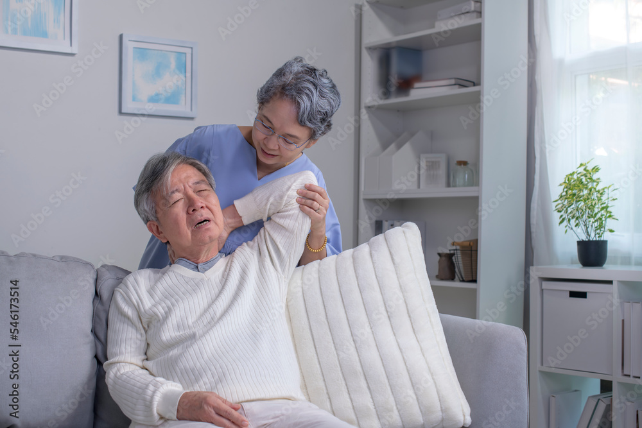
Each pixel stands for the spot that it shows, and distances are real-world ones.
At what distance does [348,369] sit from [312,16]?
238 centimetres

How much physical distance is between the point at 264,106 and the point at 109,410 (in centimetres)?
95

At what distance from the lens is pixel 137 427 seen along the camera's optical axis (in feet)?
4.53

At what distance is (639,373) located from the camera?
231 centimetres

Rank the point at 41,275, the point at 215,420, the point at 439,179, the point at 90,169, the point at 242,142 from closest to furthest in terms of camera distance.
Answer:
the point at 215,420, the point at 41,275, the point at 242,142, the point at 90,169, the point at 439,179

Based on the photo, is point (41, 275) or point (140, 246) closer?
point (41, 275)

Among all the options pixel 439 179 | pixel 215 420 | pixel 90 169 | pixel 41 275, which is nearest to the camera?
pixel 215 420

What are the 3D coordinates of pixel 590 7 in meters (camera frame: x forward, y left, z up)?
(2.84, -1.31, 1.00)

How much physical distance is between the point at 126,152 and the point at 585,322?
2.19 metres

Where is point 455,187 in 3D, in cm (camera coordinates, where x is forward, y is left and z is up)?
(306, -70, 14)

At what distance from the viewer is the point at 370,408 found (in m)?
1.54

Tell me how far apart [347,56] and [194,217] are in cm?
222

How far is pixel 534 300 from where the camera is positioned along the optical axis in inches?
103

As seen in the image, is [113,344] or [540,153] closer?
[113,344]

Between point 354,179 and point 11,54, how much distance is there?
6.27 ft

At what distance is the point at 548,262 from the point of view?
290 cm

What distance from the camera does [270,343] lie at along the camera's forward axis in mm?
1487

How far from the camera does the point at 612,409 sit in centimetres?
243

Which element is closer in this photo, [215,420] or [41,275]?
[215,420]

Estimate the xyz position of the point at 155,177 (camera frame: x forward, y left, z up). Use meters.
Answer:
(1.60, 0.45, 0.10)

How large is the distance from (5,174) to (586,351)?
8.40 feet

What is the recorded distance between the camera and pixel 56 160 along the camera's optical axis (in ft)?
8.52

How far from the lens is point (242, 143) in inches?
74.2
